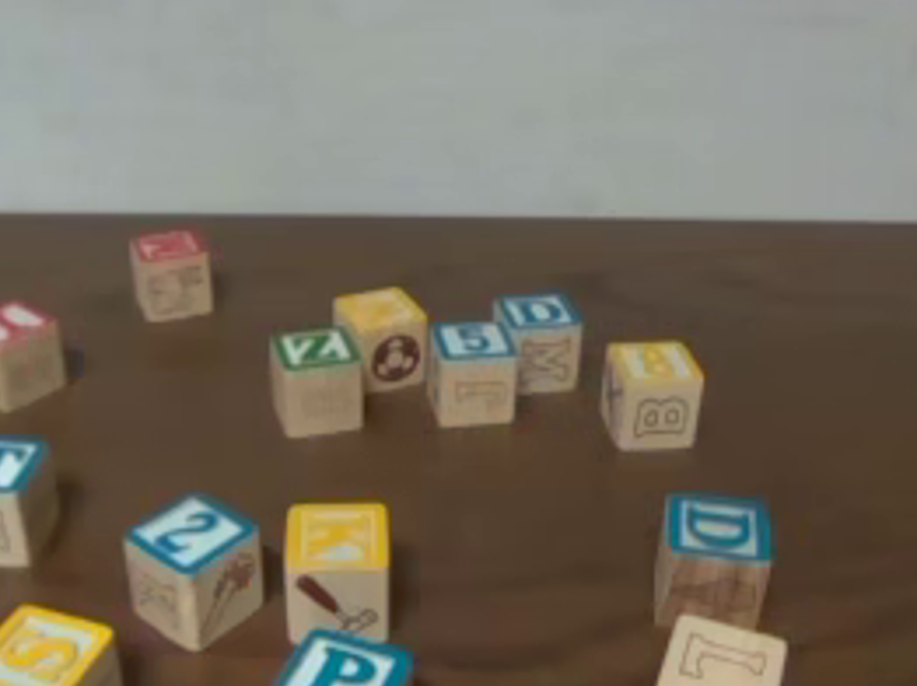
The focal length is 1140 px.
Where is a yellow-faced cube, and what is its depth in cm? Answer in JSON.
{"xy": [649, 390], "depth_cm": 42.5}
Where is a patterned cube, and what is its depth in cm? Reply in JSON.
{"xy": [190, 551], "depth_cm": 33.3}
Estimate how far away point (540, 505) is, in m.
0.407
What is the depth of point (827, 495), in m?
0.419
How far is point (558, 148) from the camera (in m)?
0.611
